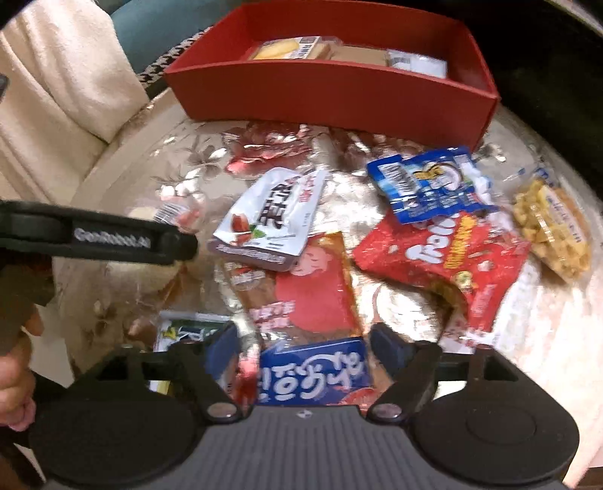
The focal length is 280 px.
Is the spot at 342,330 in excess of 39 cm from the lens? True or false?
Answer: false
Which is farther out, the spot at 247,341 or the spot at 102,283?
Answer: the spot at 102,283
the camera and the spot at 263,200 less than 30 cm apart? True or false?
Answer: true
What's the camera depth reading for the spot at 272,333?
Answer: 16.3 cm
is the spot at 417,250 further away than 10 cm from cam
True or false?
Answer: true
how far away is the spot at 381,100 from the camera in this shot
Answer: 18.1 cm
